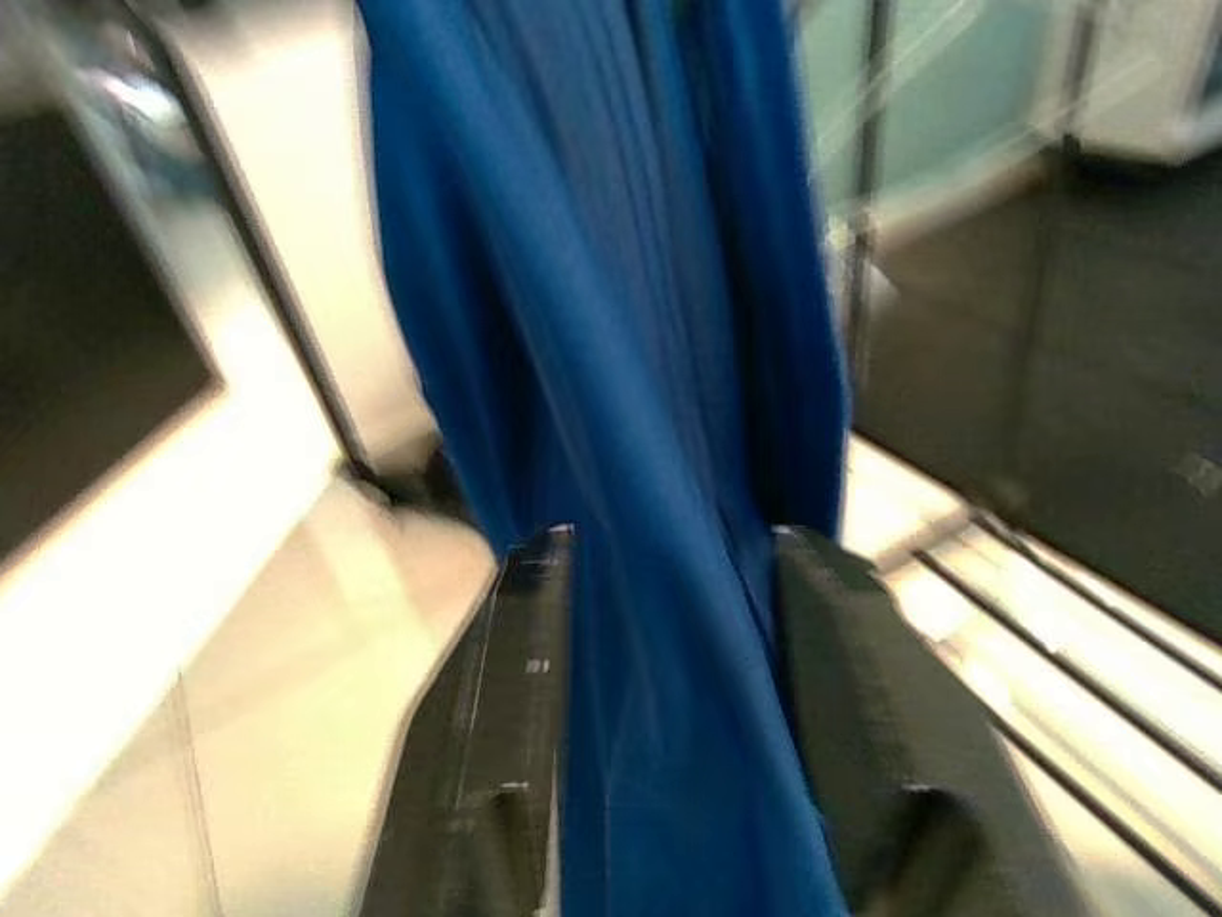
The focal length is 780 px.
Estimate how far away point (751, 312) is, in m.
0.122
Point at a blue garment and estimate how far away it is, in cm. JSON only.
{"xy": [617, 390], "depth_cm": 9.1}
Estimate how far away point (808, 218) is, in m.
0.118
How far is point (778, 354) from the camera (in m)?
0.121
